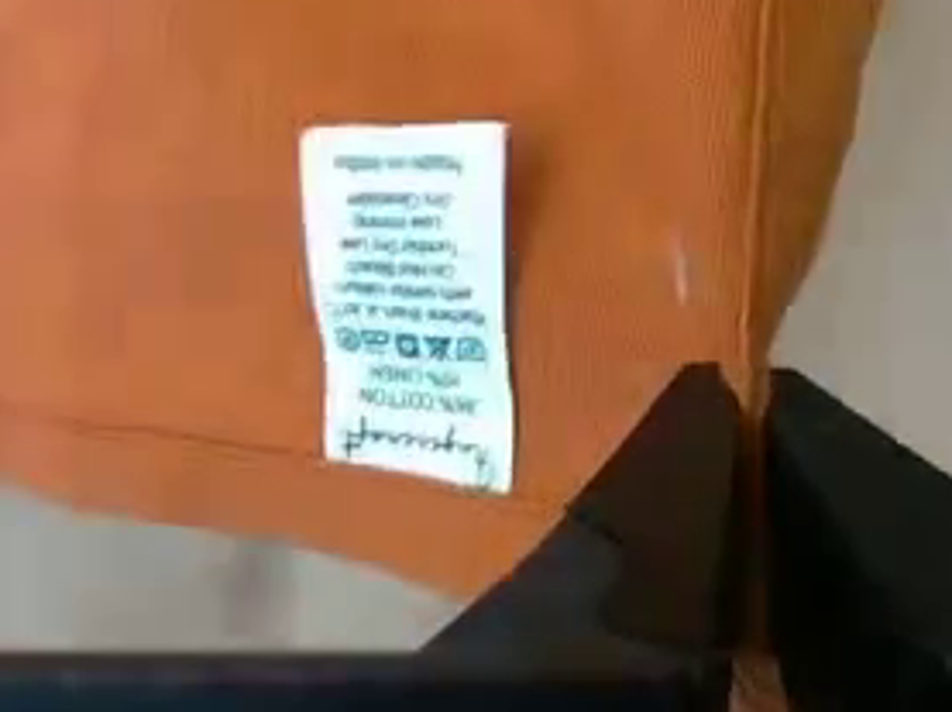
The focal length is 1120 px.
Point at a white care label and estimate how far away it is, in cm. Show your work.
Location: (407, 304)
Edges: (402, 126), (411, 474)
Apparent size = √((411 − 402)² + (474 − 126)²) = 348 px
Physical size ≈ 7.2 cm
Depth = focal length × physical size / apparent size = 1120 × 7.2 / 348 = 23.2 cm
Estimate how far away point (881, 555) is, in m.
0.067
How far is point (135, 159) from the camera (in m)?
0.214
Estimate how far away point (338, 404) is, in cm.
22.6
